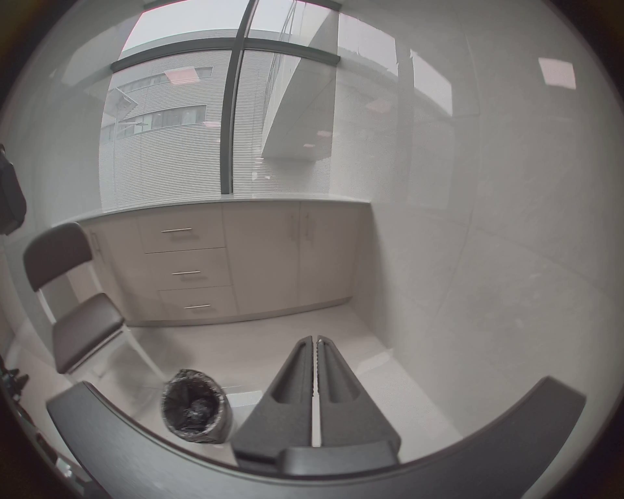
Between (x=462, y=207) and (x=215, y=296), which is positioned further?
(x=215, y=296)

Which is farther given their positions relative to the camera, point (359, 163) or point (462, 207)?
point (359, 163)

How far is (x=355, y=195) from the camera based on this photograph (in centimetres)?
103.0

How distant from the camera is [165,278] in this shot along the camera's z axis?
706 millimetres

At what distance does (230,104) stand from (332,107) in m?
0.811

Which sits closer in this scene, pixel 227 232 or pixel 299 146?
pixel 227 232

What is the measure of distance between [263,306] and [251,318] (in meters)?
0.176

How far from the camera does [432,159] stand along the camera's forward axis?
1.662ft

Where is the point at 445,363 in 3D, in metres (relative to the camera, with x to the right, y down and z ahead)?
(0.553, 0.469, 0.490)

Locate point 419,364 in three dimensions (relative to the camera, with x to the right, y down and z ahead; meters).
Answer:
(0.518, 0.550, 0.619)

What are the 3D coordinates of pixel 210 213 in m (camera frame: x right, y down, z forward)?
(-0.467, -0.166, 0.687)

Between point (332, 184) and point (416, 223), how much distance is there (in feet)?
2.776

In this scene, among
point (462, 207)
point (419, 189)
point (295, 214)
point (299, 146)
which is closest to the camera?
point (462, 207)

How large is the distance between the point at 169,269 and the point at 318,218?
0.835 metres

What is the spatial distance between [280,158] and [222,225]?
0.733 meters

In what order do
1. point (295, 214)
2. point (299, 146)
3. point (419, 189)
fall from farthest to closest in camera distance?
point (299, 146)
point (295, 214)
point (419, 189)

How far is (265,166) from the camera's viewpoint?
1.129 meters

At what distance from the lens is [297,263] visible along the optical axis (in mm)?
930

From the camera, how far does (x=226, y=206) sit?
70.2 centimetres

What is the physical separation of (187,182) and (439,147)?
1.458m

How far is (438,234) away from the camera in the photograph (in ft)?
1.768

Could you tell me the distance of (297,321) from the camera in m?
1.079

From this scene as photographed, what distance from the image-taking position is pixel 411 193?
63.9 cm
